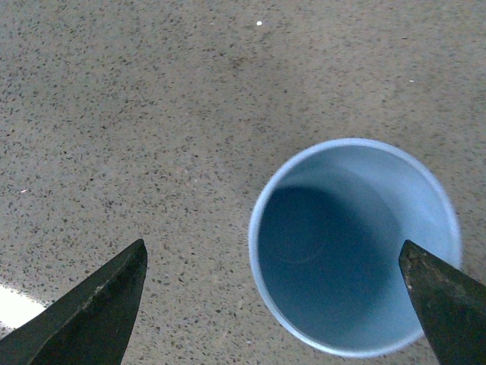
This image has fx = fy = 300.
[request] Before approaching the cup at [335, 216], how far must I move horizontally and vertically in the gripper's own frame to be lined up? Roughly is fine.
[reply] 5 cm to the right, 5 cm down
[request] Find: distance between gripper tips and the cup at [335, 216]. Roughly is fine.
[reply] approx. 12 cm
